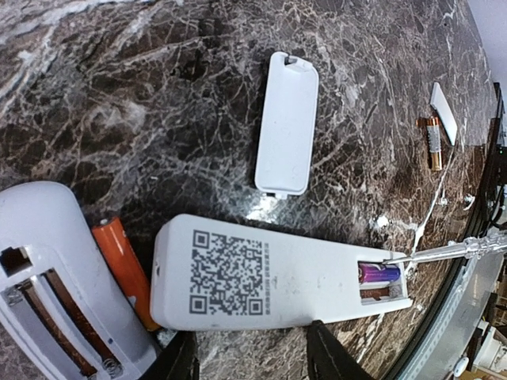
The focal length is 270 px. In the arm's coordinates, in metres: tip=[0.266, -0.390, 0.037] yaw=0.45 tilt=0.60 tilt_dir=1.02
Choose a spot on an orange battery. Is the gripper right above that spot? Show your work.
Orange battery: at (109, 235)
Where the gripper would land: (228, 310)
Gap right in the image ≈ -0.044 m
Gap up in the image ≈ 0.042 m
Image right, in the arm's axes = (cos(yaw), sin(yaw)) = (cos(0.45), sin(0.45)) = (0.900, 0.435)
Image up, in the arm's axes = (-sin(yaw), cos(yaw)) = (-0.435, 0.900)
Move = gap right × image right + gap up × image up = -0.044 × (0.900, 0.435) + 0.042 × (-0.435, 0.900) = (-0.058, 0.019) m
Target = tip + move = (0.266, -0.390) + (-0.058, 0.019) = (0.208, -0.371) m
Distance to move = √((-0.058)² + 0.019²) = 0.061 m
Lined up (within 0.02 m)? 0.061 ≥ 0.02, so no
